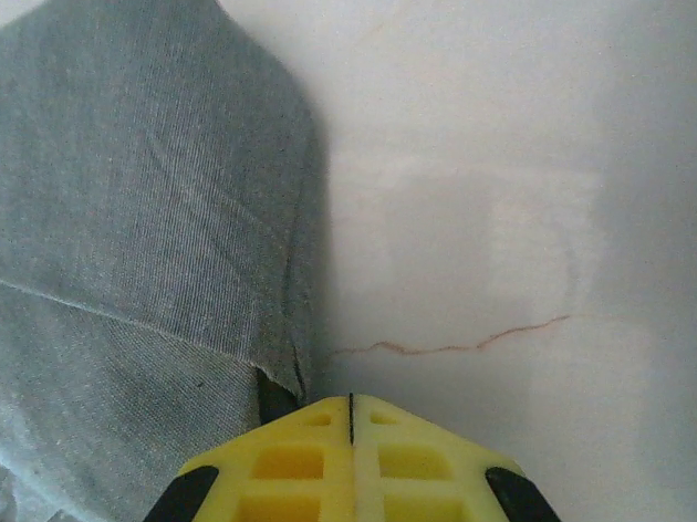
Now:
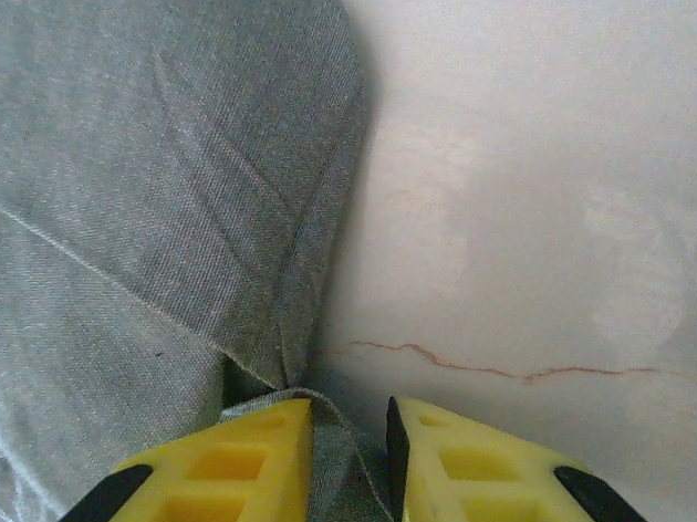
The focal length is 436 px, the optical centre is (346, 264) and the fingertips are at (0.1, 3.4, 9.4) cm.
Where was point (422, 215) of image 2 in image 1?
[376, 228]
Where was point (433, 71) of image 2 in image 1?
[362, 108]
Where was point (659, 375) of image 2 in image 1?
[572, 320]
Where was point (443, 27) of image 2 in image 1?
[361, 72]
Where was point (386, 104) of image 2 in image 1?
[333, 140]
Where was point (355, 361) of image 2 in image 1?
[346, 363]
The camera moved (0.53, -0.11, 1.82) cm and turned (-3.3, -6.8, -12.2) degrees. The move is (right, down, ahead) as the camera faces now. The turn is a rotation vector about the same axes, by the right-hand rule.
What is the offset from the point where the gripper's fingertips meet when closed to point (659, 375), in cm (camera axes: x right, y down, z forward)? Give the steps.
Same point in image 1: (572, 320)
Lens distortion: small, but the shift is too small to rely on once the turn is undone
Depth by eye ≈ 8.4 cm
Right of the camera = (x - centre x) * depth / focal length = (659 - 346) * 8.4 / 436 = 6.0 cm
Down from the camera = (y - centre y) * depth / focal length = (375 - 264) * 8.4 / 436 = 2.1 cm
Offset = (right, down, depth) - fingertips = (6.0, 2.1, 8.4) - (0.1, 3.4, 9.4) = (5.9, -1.3, -1.0) cm
Between the fingers? no
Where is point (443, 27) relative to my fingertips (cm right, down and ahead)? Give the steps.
Same point in image 1: (361, 72)
Lens distortion: too large to triangulate
Depth by eye ≈ 9.0 cm
Right of the camera = (x - centre x) * depth / focal length = (443 - 346) * 9.0 / 436 = 2.0 cm
Down from the camera = (y - centre y) * depth / focal length = (27 - 264) * 9.0 / 436 = -4.9 cm
Offset = (right, down, depth) - fingertips = (2.0, -4.9, 9.0) - (0.1, 3.4, 9.4) = (1.9, -8.3, -0.4) cm
Between the fingers? no
